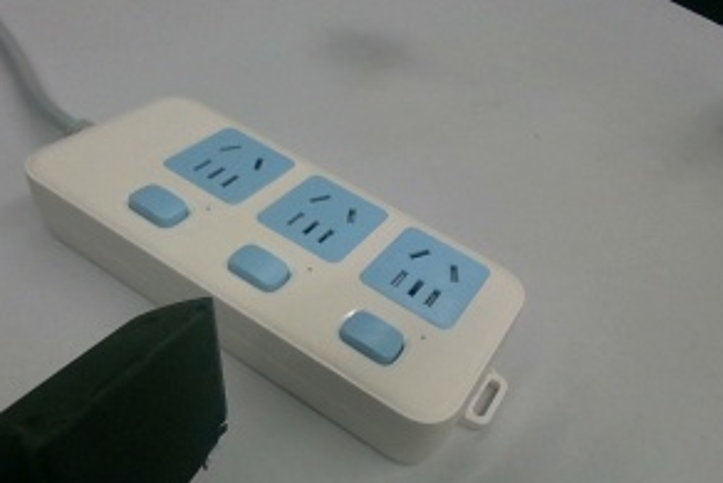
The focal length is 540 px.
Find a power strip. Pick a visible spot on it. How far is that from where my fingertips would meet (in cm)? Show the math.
Where the fingertips would meet: pixel (479, 315), depth ~ 11.4 cm
Power strip: pixel (365, 310), depth ~ 16.3 cm
Forward = object depth - fingertip depth = 16.3 - 11.4 = 4.9 cm
Right of the fingertips ~ -3.0 cm
Down from the fingertips ~ 0.2 cm
Straight-line distance = sqrt(forward**2 + right**2 + down**2) = sqrt(4.9**2 + (-3.0)**2 + 0.2**2) = 5.7 cm
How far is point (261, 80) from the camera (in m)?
0.290
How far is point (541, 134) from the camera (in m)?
0.314
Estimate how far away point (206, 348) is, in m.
0.080
